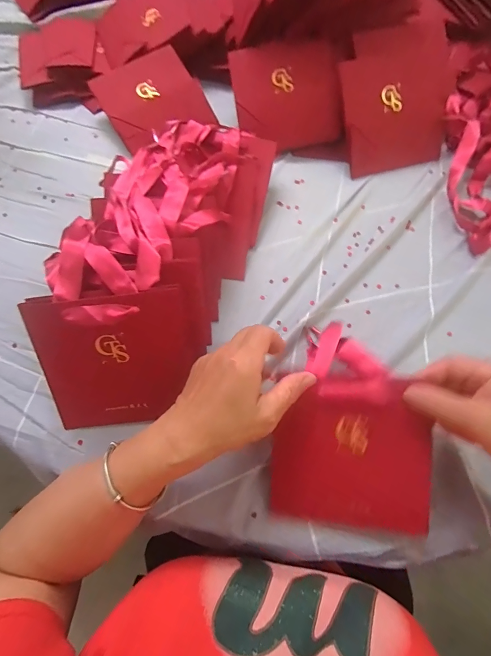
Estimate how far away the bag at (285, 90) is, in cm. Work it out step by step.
Edges: (234, 97), (341, 97)
Real span ≈ 14.8 cm
Span in the image = 341 - 234 = 107 px
Focal length ≈ 340 px
Depth = focal length × real span / span in the image = 340 × 14.8 / 107 = 47.0 cm
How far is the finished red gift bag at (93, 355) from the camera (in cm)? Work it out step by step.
Edges: (19, 313), (184, 313)
Real span ≈ 15.7 cm
Span in the image = 184 - 19 = 165 px
Depth = focal length × real span / span in the image = 340 × 15.7 / 165 = 32.4 cm
